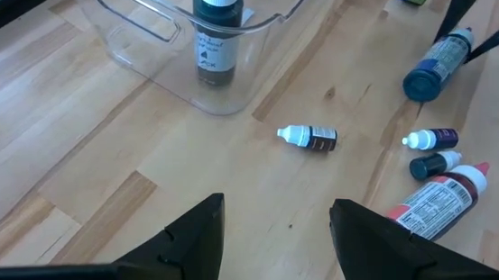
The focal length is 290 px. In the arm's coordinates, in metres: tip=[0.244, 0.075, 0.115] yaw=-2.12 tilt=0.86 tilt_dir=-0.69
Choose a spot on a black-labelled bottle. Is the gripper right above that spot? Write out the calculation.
Black-labelled bottle: at (312, 137)
Where the gripper would land: (243, 259)
Offset right in the picture ≈ 0.052 m
Offset up in the picture ≈ 0.093 m
Picture right, in the arm's axes = (cos(yaw), sin(yaw)) = (cos(-2.12), sin(-2.12)) = (-0.522, -0.853)
Picture up, in the arm's axes = (-sin(yaw), cos(yaw)) = (0.853, -0.522)
Move = offset right × picture right + offset up × picture up = 0.052 × (-0.522, -0.853) + 0.093 × (0.853, -0.522) = (0.052, -0.093) m
New position = tip + move = (0.244, 0.075) + (0.052, -0.093) = (0.296, -0.018) m
Length of the move = √(0.052² + (-0.093)²) = 0.107 m
Lined up (within 0.02 m)? 0.107 ≥ 0.02, so no
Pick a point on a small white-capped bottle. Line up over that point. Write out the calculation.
Small white-capped bottle: at (425, 140)
Where the gripper would land: (243, 259)
Offset right in the picture ≈ 0.157 m
Offset up in the picture ≈ 0.100 m
Picture right, in the arm's axes = (cos(yaw), sin(yaw)) = (cos(-2.12), sin(-2.12)) = (-0.522, -0.853)
Picture up, in the arm's axes = (-sin(yaw), cos(yaw)) = (0.853, -0.522)
Move = offset right × picture right + offset up × picture up = 0.157 × (-0.522, -0.853) + 0.100 × (0.853, -0.522) = (0.003, -0.186) m
New position = tip + move = (0.244, 0.075) + (0.003, -0.186) = (0.247, -0.111) m
Length of the move = √(0.003² + (-0.186)²) = 0.186 m
Lined up to begin with (within 0.02 m)? 0.186 ≥ 0.02, so no
